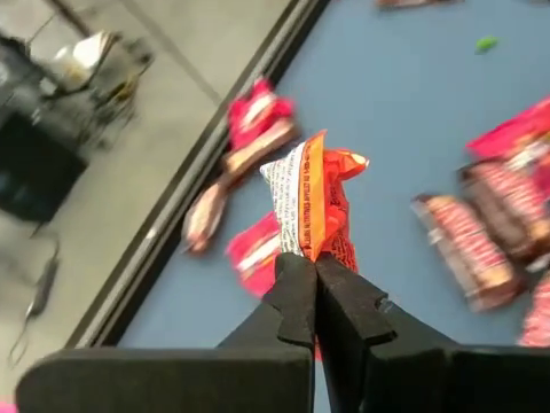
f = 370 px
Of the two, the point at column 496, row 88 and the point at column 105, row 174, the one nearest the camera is the point at column 496, row 88.
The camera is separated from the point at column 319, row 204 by 0.1 metres.
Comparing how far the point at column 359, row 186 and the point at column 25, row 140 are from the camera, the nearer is the point at column 359, row 186.
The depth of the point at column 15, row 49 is 2.2 metres.
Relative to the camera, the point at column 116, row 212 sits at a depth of 1.9 metres.
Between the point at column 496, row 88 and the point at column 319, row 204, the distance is 0.3 metres.
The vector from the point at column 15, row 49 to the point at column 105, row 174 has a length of 1.0 metres.
